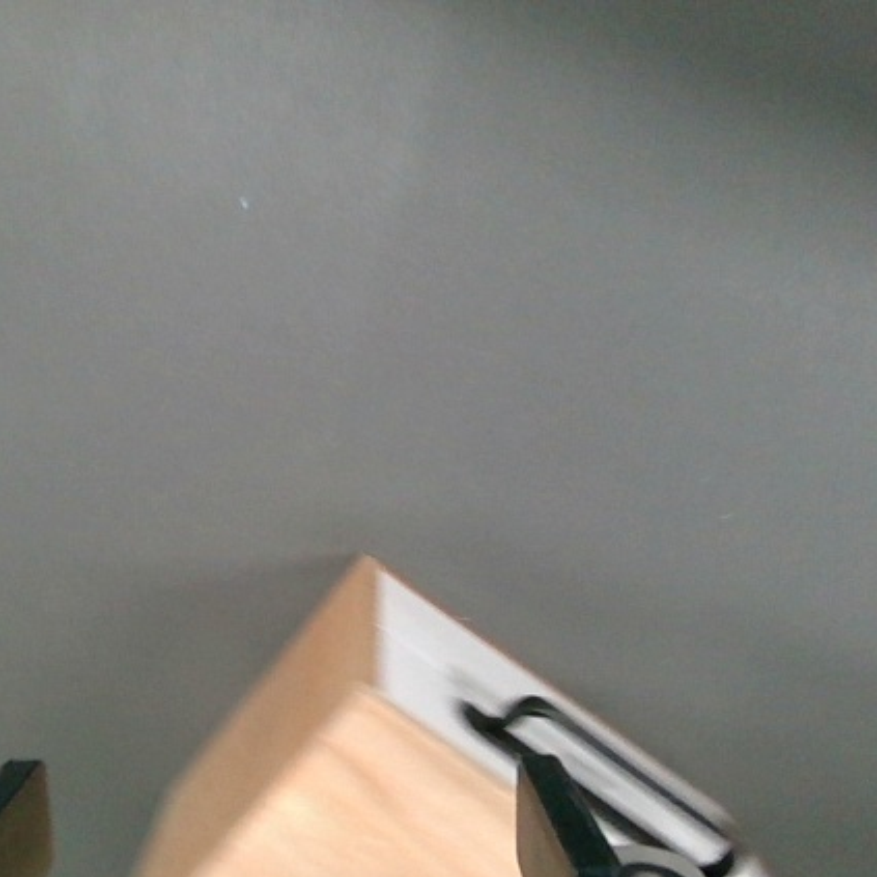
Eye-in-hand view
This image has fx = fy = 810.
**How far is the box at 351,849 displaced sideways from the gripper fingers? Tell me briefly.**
The TCP must translate sideways to align with the box at 351,849, by 1.7 centimetres right.

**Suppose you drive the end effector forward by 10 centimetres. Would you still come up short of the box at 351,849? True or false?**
true

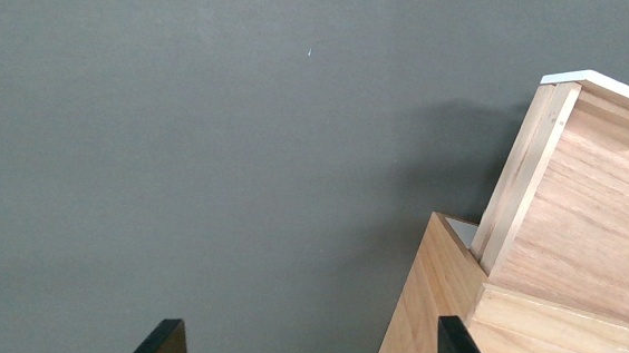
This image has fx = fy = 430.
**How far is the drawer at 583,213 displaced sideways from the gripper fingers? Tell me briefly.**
The TCP must translate sideways to align with the drawer at 583,213, by 26.1 centimetres right.

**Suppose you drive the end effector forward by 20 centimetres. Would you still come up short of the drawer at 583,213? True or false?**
true

